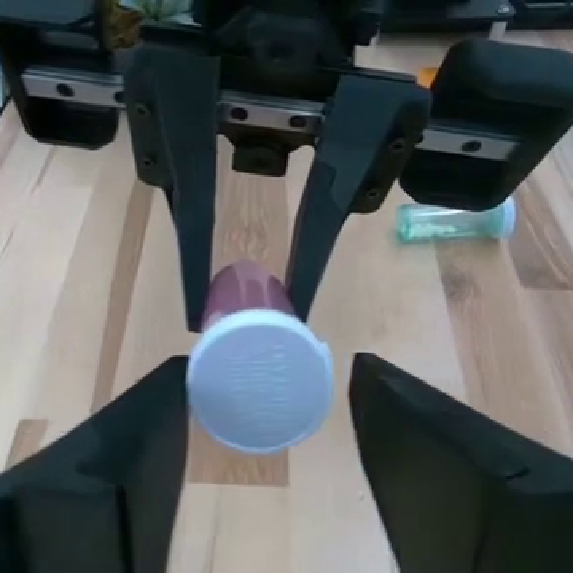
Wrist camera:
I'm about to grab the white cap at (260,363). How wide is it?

Roughly 1.0 inches.

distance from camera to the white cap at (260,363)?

Roughly 3.6 inches.

